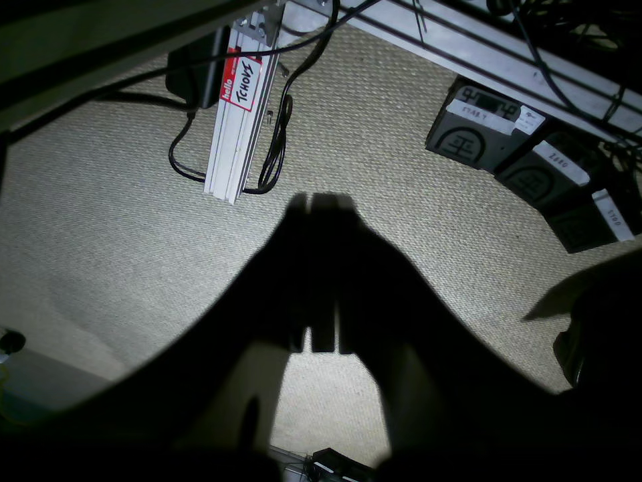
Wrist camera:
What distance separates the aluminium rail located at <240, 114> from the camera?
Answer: 56.0 cm.
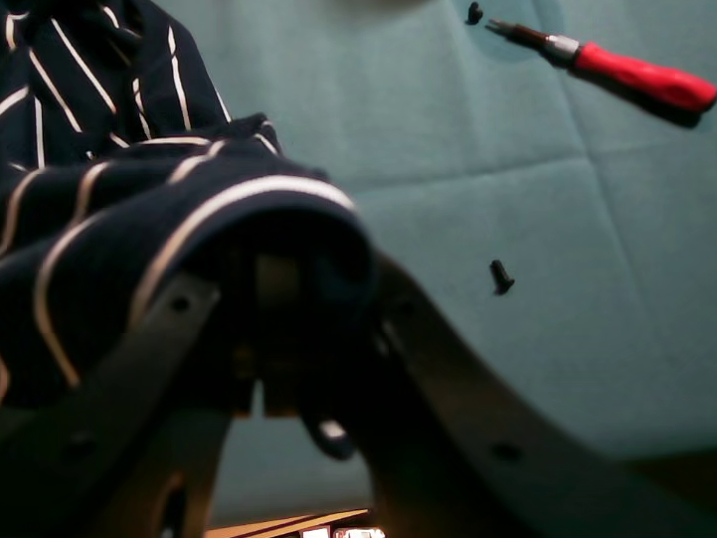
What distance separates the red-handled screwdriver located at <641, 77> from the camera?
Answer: 35.5 cm.
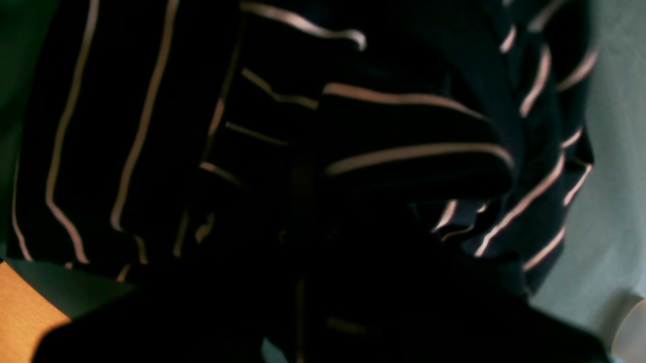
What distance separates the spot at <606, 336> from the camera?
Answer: 28.5 cm.
